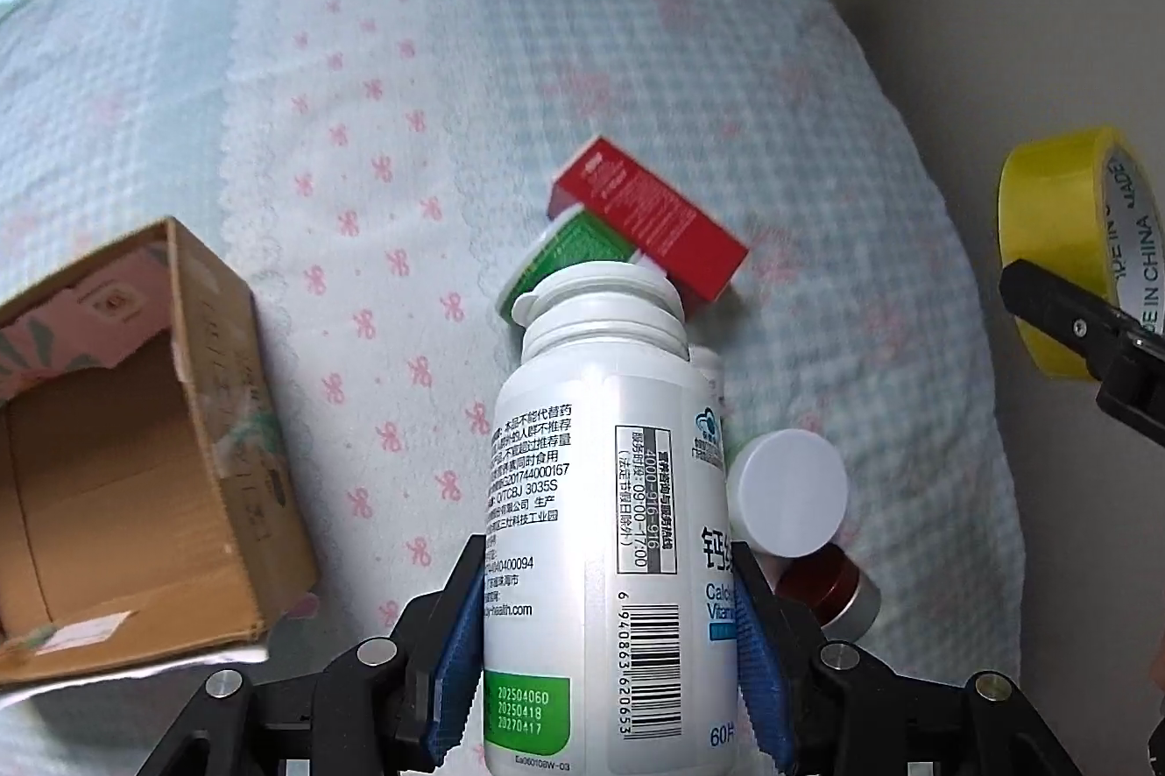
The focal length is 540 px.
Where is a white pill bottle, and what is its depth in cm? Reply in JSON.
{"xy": [610, 546], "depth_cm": 9.0}
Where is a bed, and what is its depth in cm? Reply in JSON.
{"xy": [400, 99], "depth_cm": 29.4}
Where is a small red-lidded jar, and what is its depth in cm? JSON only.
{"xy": [829, 594], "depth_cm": 28.9}
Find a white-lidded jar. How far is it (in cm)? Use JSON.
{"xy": [790, 493], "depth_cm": 30.0}
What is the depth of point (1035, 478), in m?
0.47
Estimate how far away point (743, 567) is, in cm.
10.7
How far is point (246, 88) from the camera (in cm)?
26.3
